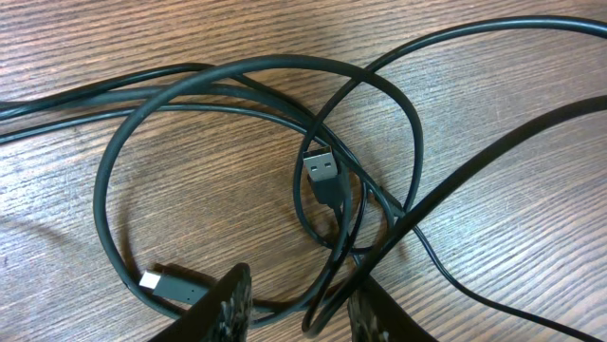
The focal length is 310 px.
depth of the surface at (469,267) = 20.3 cm.
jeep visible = No.
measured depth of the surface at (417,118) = 17.3 cm.
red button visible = No.
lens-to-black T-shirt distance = No black T-shirt visible.
